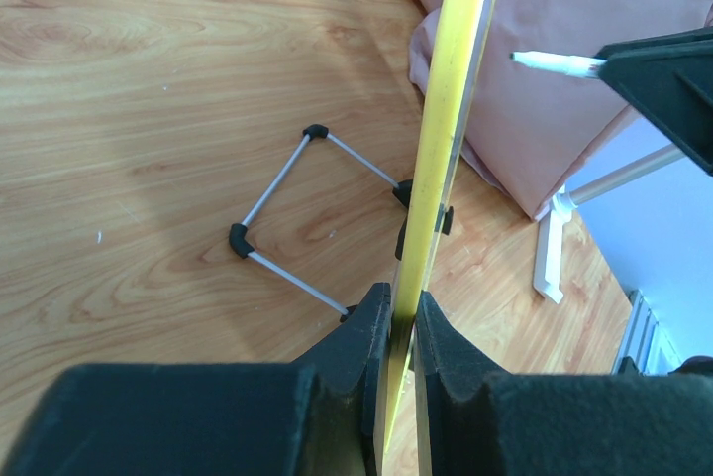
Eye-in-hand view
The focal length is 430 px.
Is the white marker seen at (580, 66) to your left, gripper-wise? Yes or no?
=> no
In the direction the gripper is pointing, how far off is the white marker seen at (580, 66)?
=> around 12.8 centimetres
